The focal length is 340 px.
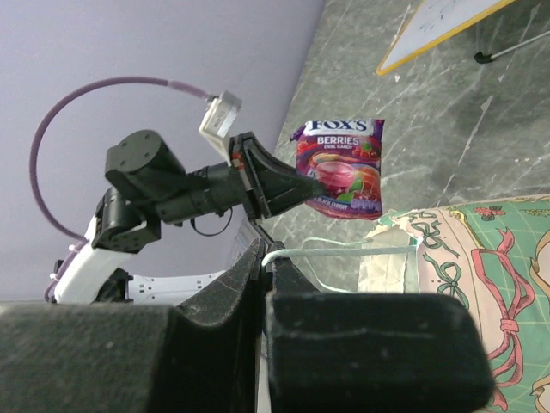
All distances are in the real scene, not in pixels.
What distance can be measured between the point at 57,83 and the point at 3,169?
207 millimetres

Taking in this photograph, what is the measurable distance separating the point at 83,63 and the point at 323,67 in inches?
19.97

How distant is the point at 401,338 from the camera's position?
0.04m

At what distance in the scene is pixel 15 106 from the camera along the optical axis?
0.65 meters

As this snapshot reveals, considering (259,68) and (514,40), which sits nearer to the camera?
(514,40)

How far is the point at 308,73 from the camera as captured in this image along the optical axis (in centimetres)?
82.6

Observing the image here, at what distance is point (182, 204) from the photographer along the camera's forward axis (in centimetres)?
40.0

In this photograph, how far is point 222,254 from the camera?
3.360 ft

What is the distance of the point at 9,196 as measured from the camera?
0.70 meters

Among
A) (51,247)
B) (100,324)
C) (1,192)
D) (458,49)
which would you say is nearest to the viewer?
(100,324)

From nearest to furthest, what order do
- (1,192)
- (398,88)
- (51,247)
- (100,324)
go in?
(100,324) < (398,88) < (1,192) < (51,247)

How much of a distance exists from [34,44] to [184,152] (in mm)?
351

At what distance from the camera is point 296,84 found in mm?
899

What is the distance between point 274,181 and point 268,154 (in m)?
0.03

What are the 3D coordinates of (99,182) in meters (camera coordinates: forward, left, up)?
(0.773, 0.420, 0.049)

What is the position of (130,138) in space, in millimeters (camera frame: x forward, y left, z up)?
(361, 162, 70)

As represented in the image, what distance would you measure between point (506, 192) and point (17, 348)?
49.7 centimetres

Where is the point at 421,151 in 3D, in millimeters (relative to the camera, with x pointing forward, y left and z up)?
(532, -222, 84)

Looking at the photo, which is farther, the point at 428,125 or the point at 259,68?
the point at 259,68

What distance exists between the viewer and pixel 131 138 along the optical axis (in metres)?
0.36

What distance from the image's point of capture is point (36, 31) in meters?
0.62

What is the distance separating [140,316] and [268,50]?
885 mm

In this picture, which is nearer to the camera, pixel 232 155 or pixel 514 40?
pixel 232 155
